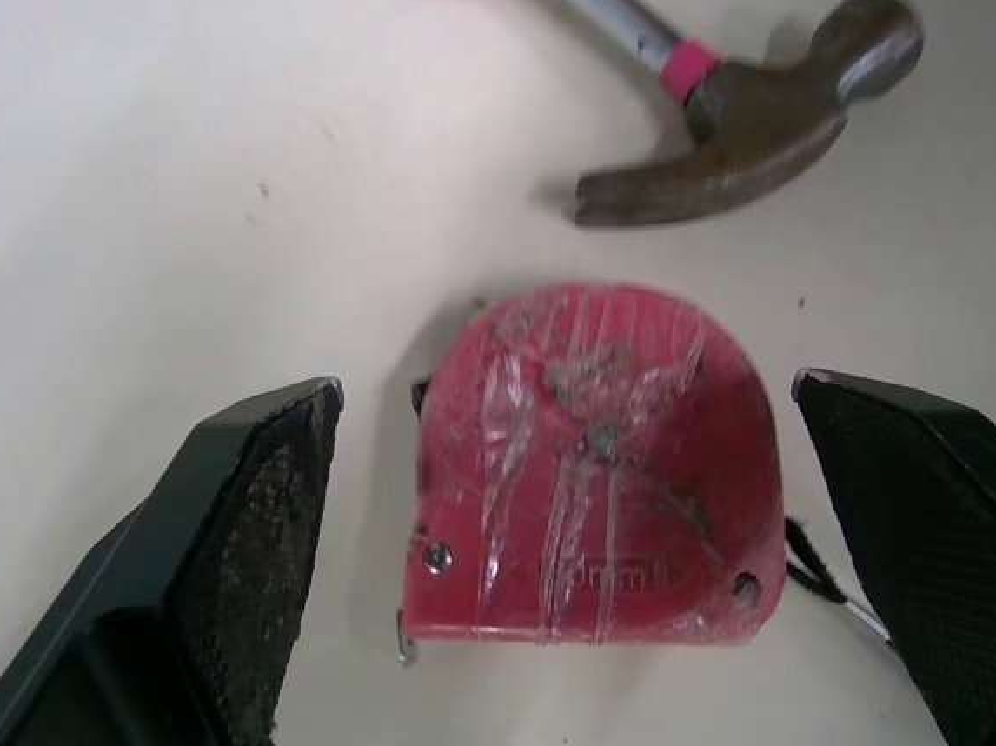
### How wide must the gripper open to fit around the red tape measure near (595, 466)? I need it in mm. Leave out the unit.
51

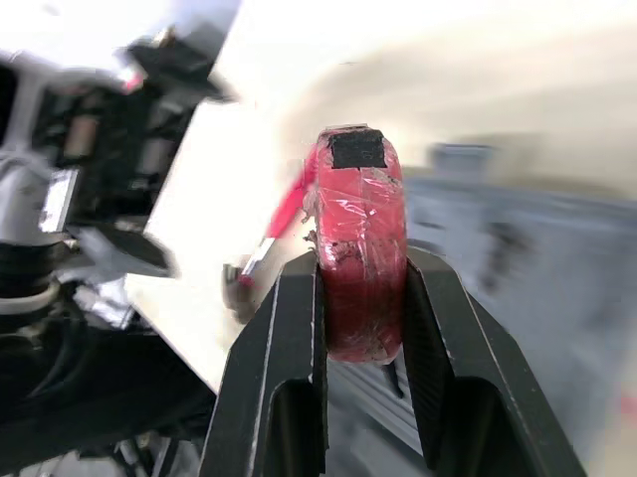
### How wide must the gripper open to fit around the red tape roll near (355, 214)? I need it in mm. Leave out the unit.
18

